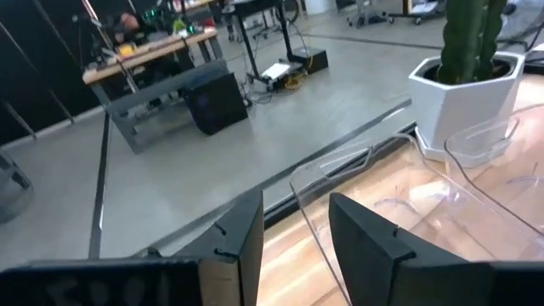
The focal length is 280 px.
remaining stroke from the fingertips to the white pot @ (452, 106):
28.1 centimetres
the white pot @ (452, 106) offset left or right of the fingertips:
right: 23.4 centimetres
